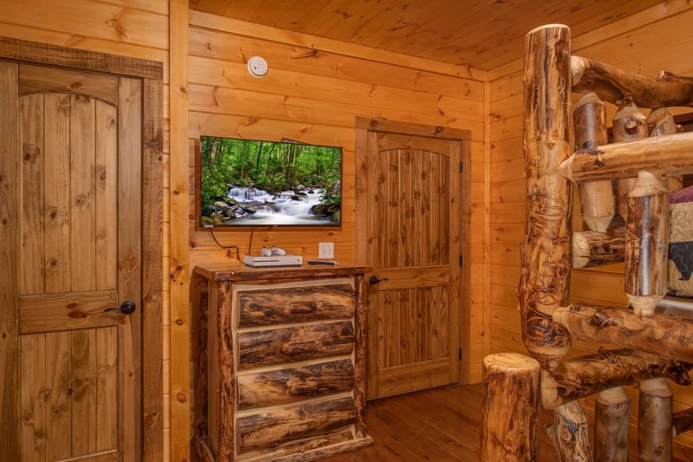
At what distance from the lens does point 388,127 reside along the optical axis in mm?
3434

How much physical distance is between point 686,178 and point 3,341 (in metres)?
3.51

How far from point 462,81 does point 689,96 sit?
251cm

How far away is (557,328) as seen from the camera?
3.80 ft

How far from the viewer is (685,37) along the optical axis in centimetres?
260

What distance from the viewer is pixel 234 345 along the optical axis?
7.79ft

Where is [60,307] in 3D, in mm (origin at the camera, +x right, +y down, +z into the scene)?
(-1350, 359, 2166)

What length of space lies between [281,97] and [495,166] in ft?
6.18

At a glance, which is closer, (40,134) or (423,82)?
(40,134)

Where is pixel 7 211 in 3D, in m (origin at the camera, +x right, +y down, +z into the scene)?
(-1.53, -0.09, 2.07)

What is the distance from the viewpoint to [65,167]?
2182 millimetres

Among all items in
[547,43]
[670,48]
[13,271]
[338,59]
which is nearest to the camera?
[547,43]

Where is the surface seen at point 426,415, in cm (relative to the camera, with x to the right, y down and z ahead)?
(55, 127, 317)

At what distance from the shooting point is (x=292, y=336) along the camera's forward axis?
8.14ft

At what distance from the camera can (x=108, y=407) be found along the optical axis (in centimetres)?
228

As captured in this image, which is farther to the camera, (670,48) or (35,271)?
(670,48)

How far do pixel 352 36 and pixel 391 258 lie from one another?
1611 millimetres

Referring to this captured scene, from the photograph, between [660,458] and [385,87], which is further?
[385,87]

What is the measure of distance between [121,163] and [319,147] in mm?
1239

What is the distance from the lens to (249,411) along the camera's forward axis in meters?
2.39

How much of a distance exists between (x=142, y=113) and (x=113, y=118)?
0.13 m

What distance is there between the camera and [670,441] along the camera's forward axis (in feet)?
4.45

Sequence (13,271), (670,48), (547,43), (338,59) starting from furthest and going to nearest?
1. (338,59)
2. (670,48)
3. (13,271)
4. (547,43)
